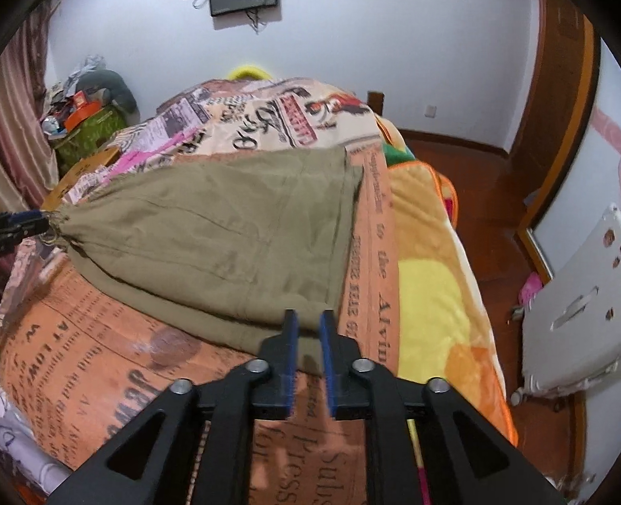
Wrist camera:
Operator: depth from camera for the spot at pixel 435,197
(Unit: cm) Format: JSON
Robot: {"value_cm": 33.2}
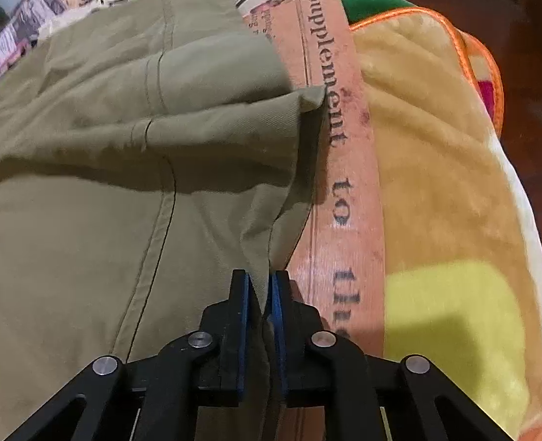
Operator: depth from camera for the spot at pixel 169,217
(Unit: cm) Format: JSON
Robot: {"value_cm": 13.7}
